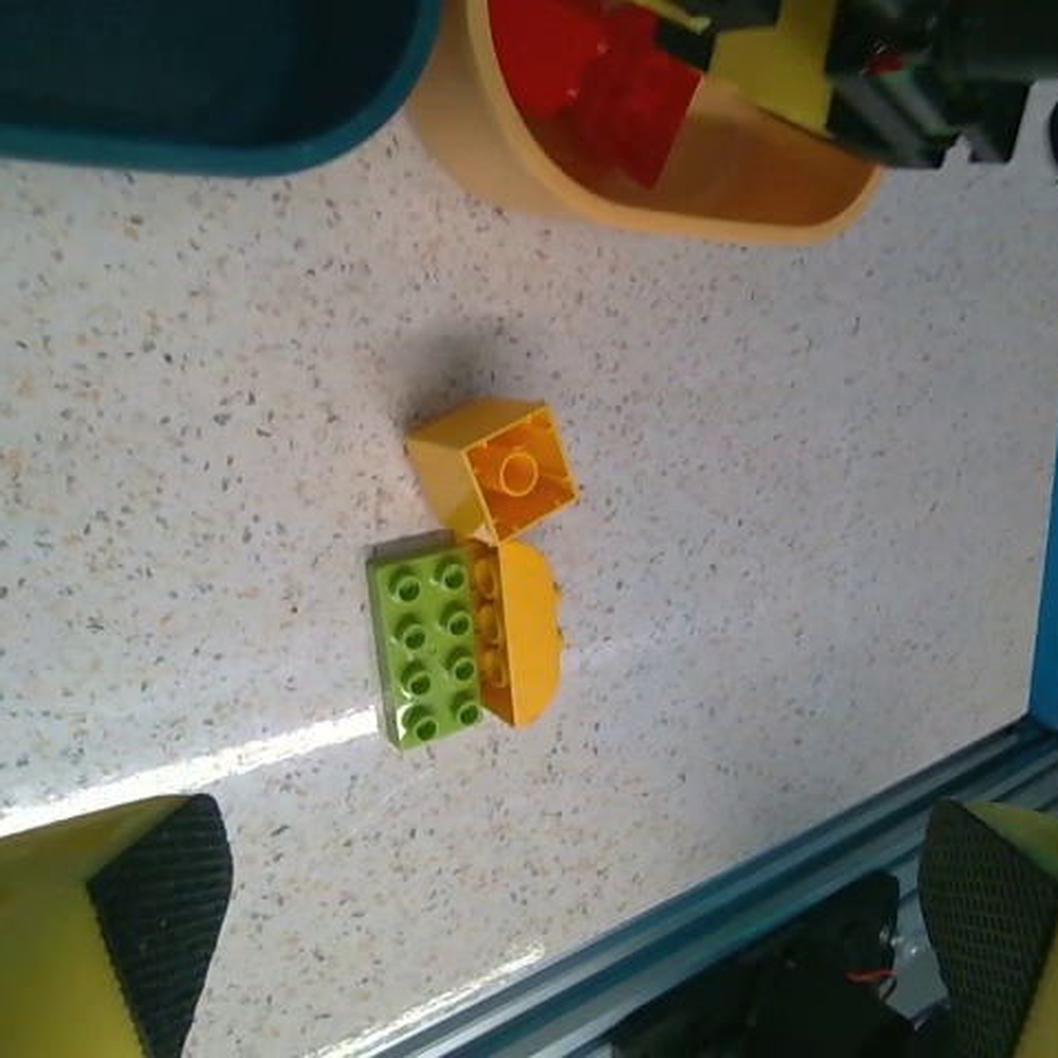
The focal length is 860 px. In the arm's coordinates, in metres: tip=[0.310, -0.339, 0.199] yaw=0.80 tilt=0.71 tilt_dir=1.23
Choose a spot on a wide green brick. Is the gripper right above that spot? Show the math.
Wide green brick: at (426, 646)
Going straight down, the gripper lands at: (171, 550)
Error right in the image ≈ 0.070 m
Error up in the image ≈ -0.039 m
Image right, in the arm's axes = (cos(yaw), sin(yaw)) = (cos(0.80), sin(0.80)) = (0.697, 0.717)
Image up, in the arm's axes = (-sin(yaw), cos(yaw)) = (-0.717, 0.697)
Move = error right × image right + error up × image up = 0.070 × (0.697, 0.717) + (-0.039) × (-0.717, 0.697) = (0.077, 0.023) m
New position = tip + move = (0.310, -0.339) + (0.077, 0.023) = (0.387, -0.316) m
Distance to move = √(0.077² + 0.023²) = 0.080 m
Lined up (within 0.02 m)? 0.080 ≥ 0.02, so no
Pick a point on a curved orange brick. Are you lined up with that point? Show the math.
Curved orange brick: at (523, 640)
Going straight down, the gripper lands at: (171, 550)
Error right in the image ≈ 0.094 m
Error up in the image ≈ -0.037 m
Image right, in the arm's axes = (cos(yaw), sin(yaw)) = (cos(0.80), sin(0.80)) = (0.697, 0.717)
Image up, in the arm's axes = (-sin(yaw), cos(yaw)) = (-0.717, 0.697)
Move = error right × image right + error up × image up = 0.094 × (0.697, 0.717) + (-0.037) × (-0.717, 0.697) = (0.092, 0.042) m
New position = tip + move = (0.310, -0.339) + (0.092, 0.042) = (0.402, -0.297) m
Distance to move = √(0.092² + 0.042²) = 0.101 m
Lined up (within 0.02 m)? 0.101 ≥ 0.02, so no
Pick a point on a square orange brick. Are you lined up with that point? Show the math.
Square orange brick: at (494, 470)
Going straight down, the gripper lands at: (171, 550)
Error right in the image ≈ 0.080 m
Error up in the image ≈ 0.019 m
Image right, in the arm's axes = (cos(yaw), sin(yaw)) = (cos(0.80), sin(0.80)) = (0.697, 0.717)
Image up, in the arm's axes = (-sin(yaw), cos(yaw)) = (-0.717, 0.697)
Move = error right × image right + error up × image up = 0.080 × (0.697, 0.717) + 0.019 × (-0.717, 0.697) = (0.042, 0.071) m
New position = tip + move = (0.310, -0.339) + (0.042, 0.071) = (0.352, -0.268) m
Distance to move = √(0.042² + 0.071²) = 0.082 m
Lined up (within 0.02 m)? 0.082 ≥ 0.02, so no
